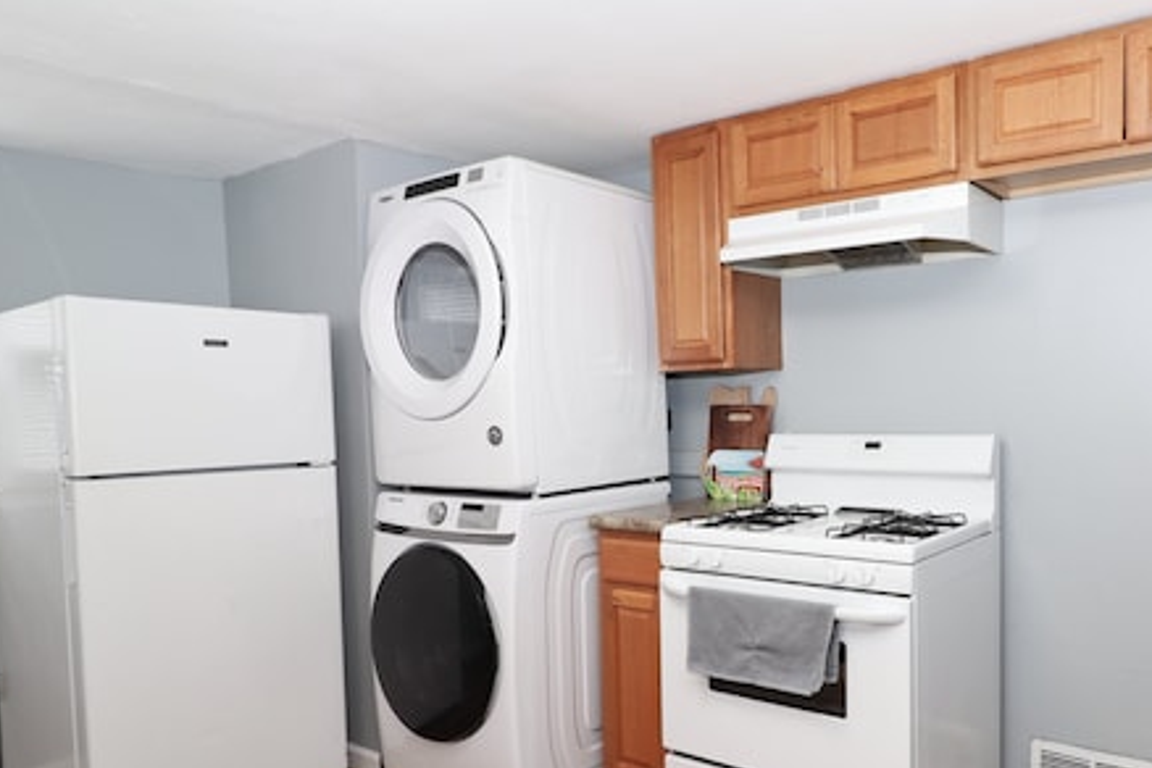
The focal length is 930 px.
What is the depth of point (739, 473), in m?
3.189
